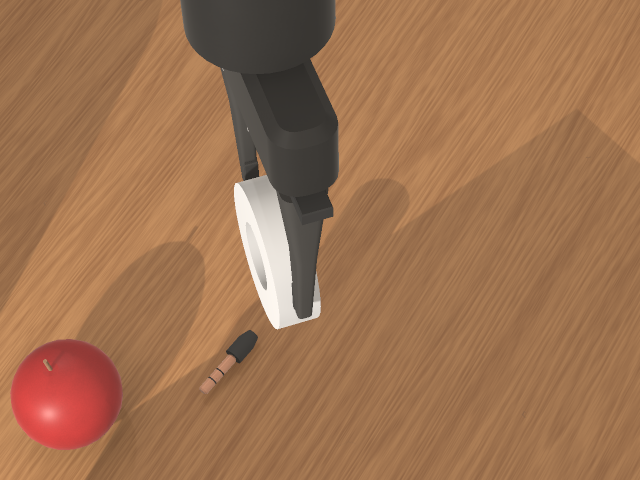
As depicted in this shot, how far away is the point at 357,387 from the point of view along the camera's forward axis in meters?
0.90

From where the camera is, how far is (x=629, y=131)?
38.47 inches

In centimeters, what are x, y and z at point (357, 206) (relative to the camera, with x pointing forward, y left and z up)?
(98.2, -2.5, 2.3)

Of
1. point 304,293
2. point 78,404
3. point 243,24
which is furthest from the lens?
point 78,404

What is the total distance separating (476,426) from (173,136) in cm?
32.1

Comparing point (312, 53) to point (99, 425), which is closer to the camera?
point (312, 53)

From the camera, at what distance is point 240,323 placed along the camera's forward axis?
945 mm

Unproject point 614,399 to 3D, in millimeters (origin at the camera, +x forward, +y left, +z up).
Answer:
(868, -175, -95)

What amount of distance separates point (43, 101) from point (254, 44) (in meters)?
0.60

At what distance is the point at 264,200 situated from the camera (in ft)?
2.07

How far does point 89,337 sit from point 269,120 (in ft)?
1.55

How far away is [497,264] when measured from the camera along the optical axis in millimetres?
936

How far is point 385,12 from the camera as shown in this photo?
107.7 centimetres

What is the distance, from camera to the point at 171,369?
3.066 feet

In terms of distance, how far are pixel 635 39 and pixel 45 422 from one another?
1.581ft

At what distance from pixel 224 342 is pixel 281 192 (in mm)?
415

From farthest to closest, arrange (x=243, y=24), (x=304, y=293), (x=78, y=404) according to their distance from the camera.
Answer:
(x=78, y=404)
(x=304, y=293)
(x=243, y=24)

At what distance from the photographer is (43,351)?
88.7cm

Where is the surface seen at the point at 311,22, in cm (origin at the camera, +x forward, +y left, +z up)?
(51.6, 0.3, 7.7)

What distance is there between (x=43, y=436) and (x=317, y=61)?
1.148ft

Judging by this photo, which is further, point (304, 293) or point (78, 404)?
point (78, 404)

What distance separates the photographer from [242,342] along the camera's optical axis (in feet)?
3.03

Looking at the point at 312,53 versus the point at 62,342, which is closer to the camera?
the point at 312,53
